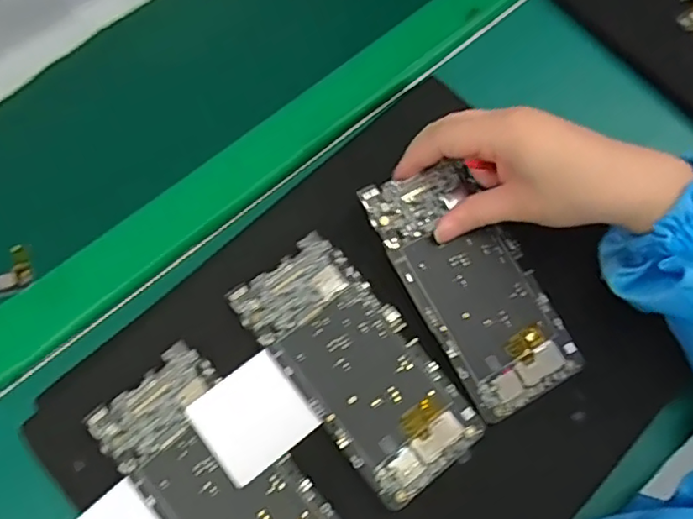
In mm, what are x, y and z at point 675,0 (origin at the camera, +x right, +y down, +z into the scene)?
(257, -202, 478)

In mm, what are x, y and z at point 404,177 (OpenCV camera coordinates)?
(35, -50, 366)

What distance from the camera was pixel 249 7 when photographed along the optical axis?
0.475 m

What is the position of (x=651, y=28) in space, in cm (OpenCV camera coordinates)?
(23.3, -17.7, 46.7)

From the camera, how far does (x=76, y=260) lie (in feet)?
1.259

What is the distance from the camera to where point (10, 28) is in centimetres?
42.4

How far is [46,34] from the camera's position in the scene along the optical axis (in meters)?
0.429

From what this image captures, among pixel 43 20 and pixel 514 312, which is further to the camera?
pixel 43 20

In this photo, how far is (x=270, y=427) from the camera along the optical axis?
33.3 cm

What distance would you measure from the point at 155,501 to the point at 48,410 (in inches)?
3.32

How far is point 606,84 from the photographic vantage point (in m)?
0.469

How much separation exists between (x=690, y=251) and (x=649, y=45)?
22.8 centimetres

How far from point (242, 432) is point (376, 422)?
0.076m

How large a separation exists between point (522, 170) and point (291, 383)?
17.5 centimetres

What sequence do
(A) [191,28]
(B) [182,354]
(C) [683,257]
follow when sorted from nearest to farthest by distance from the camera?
(C) [683,257]
(B) [182,354]
(A) [191,28]

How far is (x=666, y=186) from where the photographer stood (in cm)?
30.9

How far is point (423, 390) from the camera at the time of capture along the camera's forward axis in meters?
0.345

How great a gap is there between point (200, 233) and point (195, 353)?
0.296ft

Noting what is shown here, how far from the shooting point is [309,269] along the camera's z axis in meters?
0.365

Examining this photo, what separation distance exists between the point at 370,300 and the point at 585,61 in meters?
0.270

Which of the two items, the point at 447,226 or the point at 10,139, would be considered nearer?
the point at 447,226

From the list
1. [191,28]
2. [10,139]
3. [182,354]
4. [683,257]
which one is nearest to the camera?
[683,257]

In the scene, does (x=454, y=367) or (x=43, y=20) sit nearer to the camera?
(x=454, y=367)
